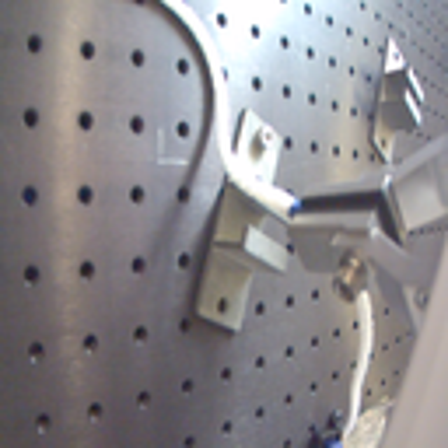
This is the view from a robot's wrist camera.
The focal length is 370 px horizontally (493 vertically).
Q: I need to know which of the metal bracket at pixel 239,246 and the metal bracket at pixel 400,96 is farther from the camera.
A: The metal bracket at pixel 400,96
